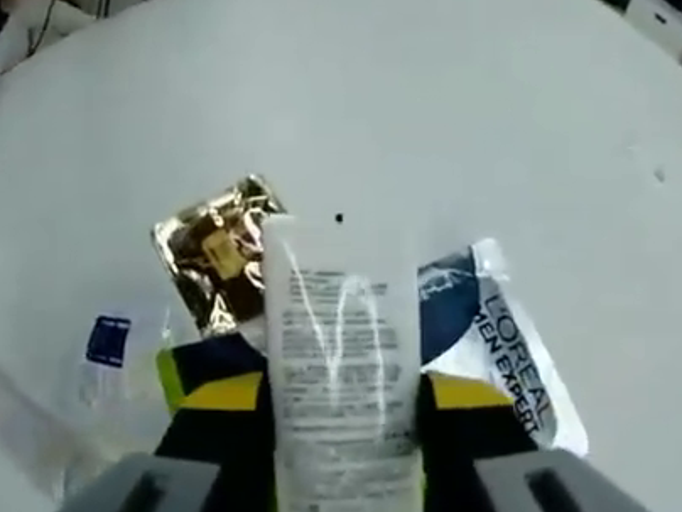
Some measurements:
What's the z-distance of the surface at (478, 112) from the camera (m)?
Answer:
About 0.213 meters.
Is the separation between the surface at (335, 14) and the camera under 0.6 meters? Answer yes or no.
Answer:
Yes.
